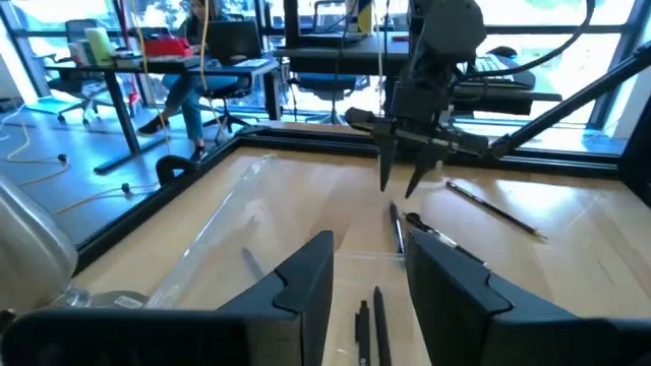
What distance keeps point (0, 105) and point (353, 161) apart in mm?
5479

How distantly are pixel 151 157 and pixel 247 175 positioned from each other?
2.770 metres

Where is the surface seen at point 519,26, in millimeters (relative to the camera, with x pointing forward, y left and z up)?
(3372, -1974, 1655)

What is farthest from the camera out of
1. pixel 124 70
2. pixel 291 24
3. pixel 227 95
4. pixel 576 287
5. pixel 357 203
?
pixel 227 95

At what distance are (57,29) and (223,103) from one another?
104.70 inches

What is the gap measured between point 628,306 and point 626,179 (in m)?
0.322

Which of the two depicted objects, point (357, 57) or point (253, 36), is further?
point (253, 36)

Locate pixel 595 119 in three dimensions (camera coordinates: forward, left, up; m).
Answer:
(2.844, -2.333, 0.588)

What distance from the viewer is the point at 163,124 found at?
2.551 m

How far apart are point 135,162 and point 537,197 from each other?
10.110 ft

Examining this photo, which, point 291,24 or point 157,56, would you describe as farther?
point 157,56

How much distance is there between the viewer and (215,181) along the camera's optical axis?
1.909ft

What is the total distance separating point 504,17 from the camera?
11.053ft

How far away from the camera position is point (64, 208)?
7.256ft

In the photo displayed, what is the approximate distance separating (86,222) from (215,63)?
4.233 ft

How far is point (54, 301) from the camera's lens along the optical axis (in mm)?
228

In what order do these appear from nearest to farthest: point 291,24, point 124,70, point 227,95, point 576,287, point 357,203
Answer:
point 576,287
point 357,203
point 291,24
point 124,70
point 227,95

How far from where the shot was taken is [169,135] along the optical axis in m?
3.110

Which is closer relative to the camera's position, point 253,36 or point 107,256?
point 107,256

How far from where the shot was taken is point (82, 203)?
7.384 feet

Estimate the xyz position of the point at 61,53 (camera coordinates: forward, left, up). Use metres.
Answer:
(4.040, 3.311, 1.656)

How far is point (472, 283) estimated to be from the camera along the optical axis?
0.067 m

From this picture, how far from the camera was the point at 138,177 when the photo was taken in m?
2.589
